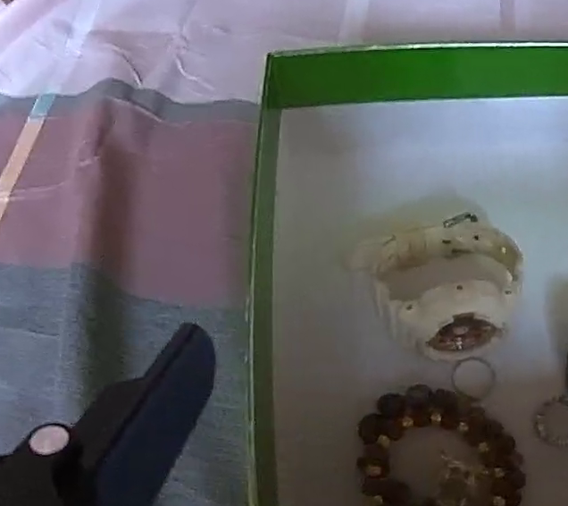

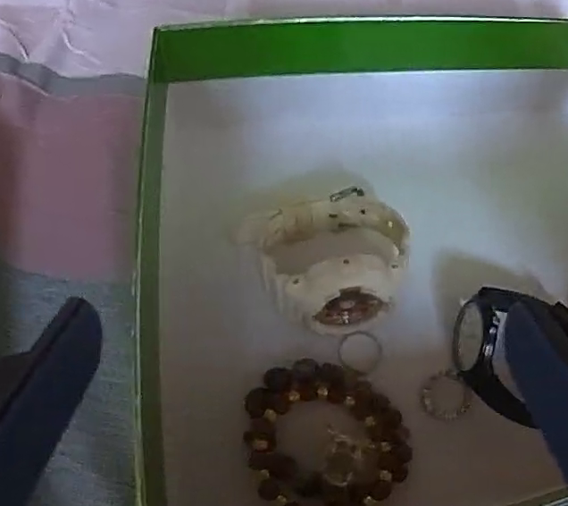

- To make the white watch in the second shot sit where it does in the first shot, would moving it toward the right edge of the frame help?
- yes
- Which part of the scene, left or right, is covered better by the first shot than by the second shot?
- left
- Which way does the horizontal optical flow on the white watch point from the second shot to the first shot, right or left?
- right
